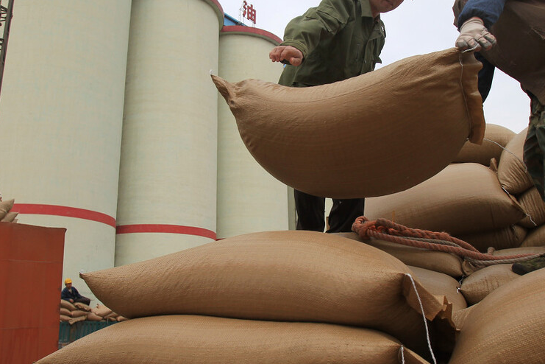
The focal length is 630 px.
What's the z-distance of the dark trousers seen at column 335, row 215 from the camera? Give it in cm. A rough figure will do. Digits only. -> 302
